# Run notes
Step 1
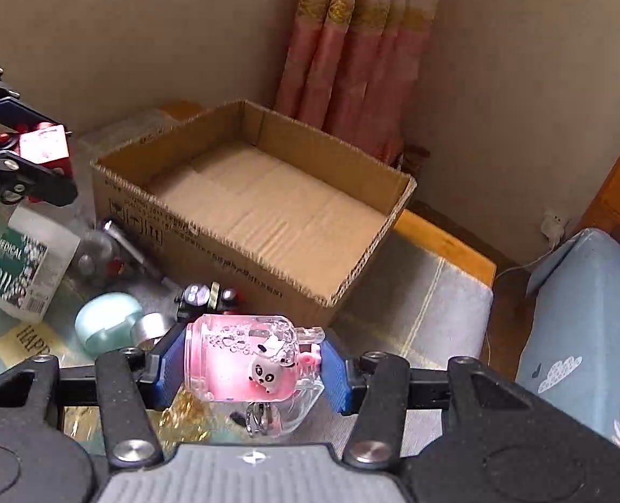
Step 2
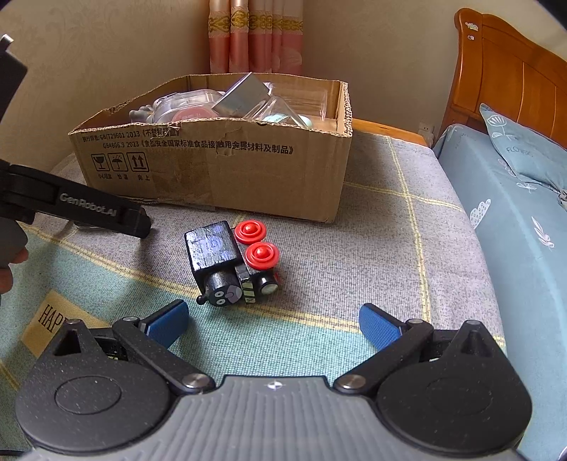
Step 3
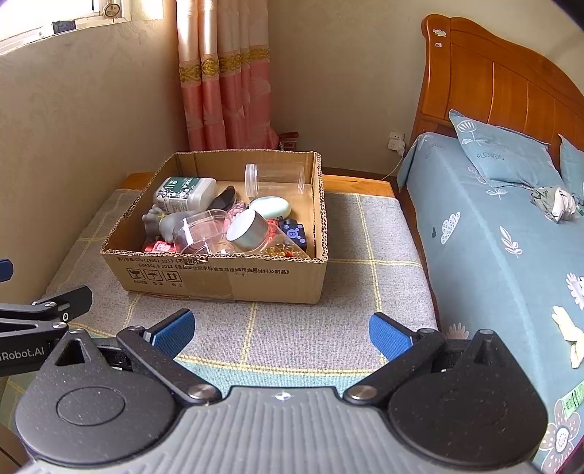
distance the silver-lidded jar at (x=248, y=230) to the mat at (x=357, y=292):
0.161 meters
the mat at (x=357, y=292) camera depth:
0.323 meters
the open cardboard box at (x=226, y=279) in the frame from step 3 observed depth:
0.276 meters
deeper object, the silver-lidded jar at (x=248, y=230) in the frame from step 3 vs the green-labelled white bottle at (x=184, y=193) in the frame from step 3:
the green-labelled white bottle
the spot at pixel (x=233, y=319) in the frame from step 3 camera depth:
0.296 meters
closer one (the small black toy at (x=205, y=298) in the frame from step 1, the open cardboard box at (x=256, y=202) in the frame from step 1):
the small black toy
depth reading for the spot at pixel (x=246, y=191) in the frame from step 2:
0.193 meters
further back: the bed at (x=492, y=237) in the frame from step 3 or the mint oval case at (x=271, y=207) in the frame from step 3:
the bed
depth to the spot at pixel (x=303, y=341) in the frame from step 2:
0.140 meters
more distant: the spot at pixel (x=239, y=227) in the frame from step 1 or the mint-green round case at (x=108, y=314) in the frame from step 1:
the spot at pixel (x=239, y=227) in the frame from step 1
